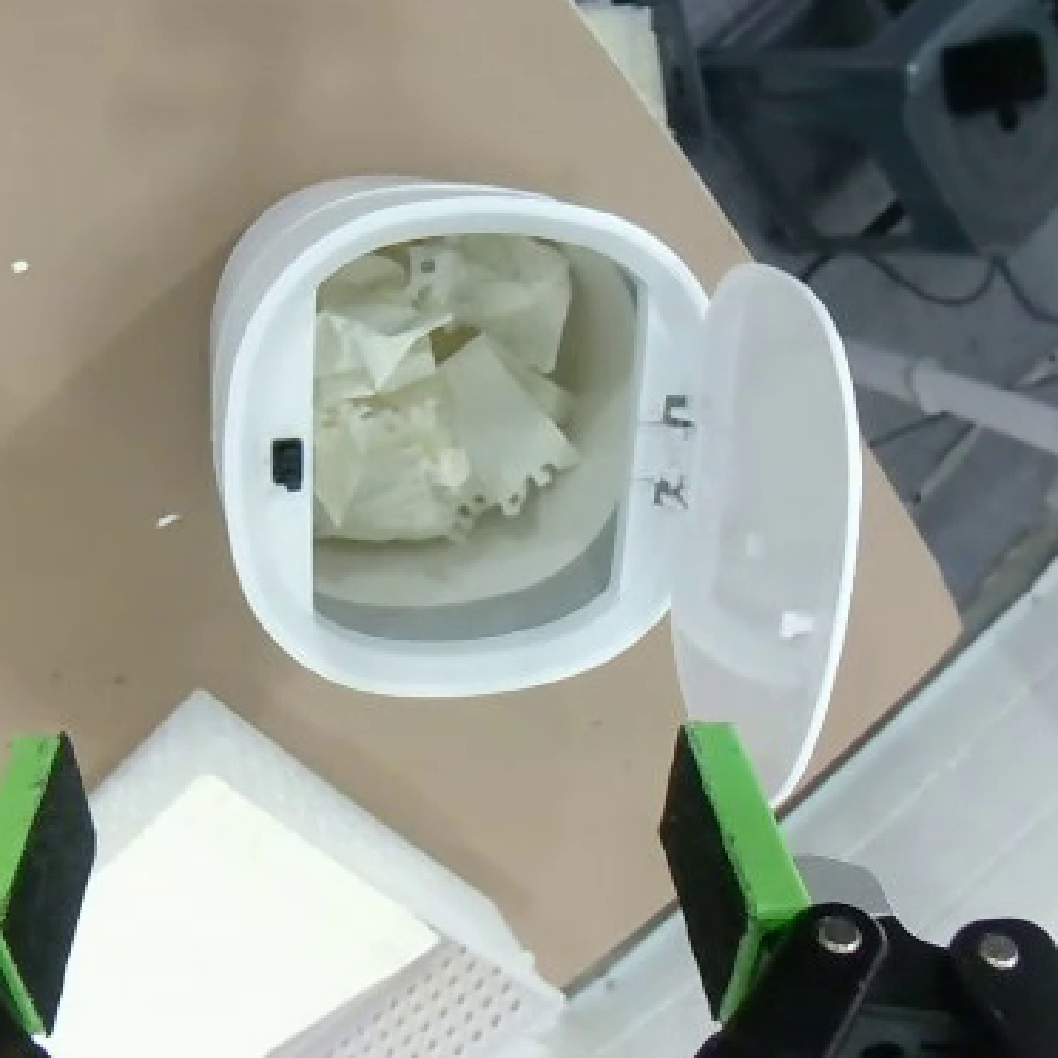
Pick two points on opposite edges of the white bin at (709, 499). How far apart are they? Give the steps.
Real size: about 13.3 cm
Opposite edges: (472, 692), (597, 213)
Size in the image = sqrt((597 - 472)^2 + (692 - 213)^2) = 495 px
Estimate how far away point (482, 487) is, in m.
0.352
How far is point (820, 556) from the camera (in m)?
0.175
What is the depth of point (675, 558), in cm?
27.7
